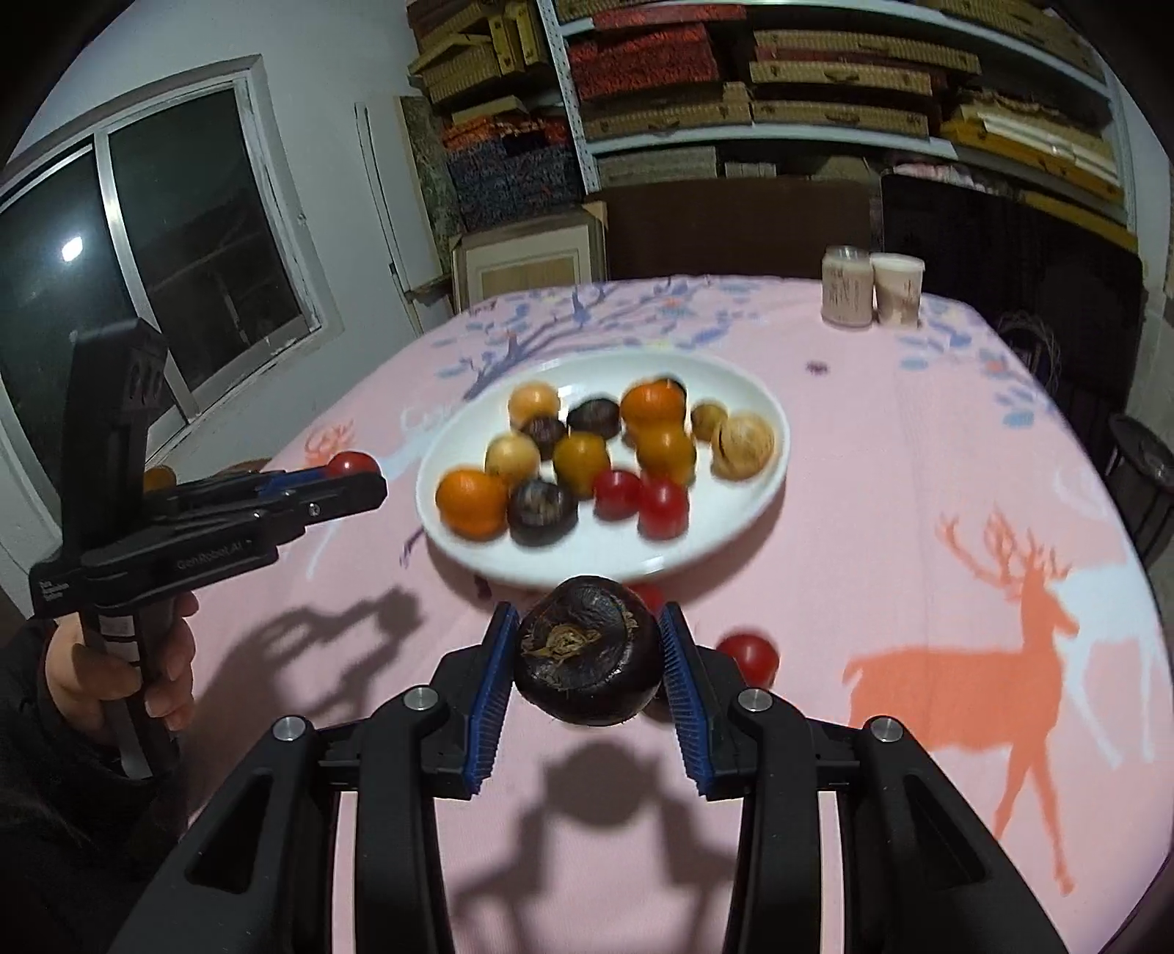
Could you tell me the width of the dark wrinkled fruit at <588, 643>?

The estimated width of the dark wrinkled fruit at <588, 643> is 4 centimeters.

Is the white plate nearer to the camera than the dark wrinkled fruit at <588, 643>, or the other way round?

Looking at the dark wrinkled fruit at <588, 643> and the white plate, the camera sits closer to the dark wrinkled fruit.

